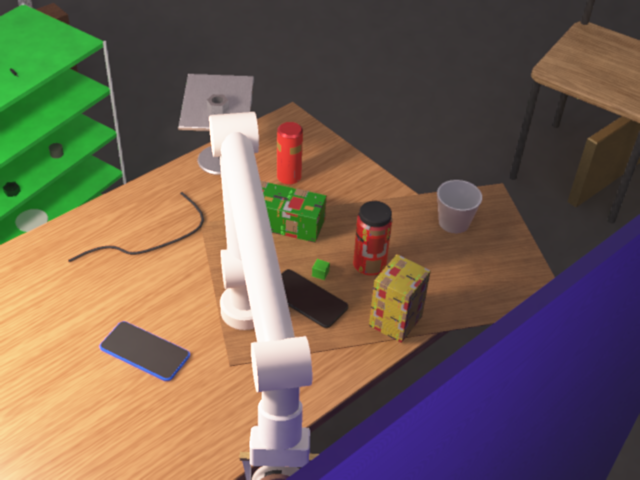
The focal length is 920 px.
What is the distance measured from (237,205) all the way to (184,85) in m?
2.354

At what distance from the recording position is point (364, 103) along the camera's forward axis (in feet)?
11.933

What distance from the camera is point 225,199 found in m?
1.568

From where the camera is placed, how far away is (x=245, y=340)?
166.3cm

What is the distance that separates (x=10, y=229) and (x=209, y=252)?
104.2 cm

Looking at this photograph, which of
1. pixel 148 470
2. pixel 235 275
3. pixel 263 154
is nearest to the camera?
pixel 148 470

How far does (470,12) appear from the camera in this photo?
4.148 meters

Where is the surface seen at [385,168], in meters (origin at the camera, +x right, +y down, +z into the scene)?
(0.240, -0.262, 3.365)

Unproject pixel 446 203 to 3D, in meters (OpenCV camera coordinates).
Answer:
(0.262, -0.075, 1.903)

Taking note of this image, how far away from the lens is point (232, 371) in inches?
63.66

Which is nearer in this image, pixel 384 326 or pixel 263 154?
pixel 384 326

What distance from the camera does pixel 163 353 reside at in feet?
5.341

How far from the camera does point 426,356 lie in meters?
2.764

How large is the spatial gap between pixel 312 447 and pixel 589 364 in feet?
4.474

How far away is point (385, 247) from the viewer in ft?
5.705

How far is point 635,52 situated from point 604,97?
31.2 centimetres

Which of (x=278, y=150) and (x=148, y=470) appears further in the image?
(x=278, y=150)
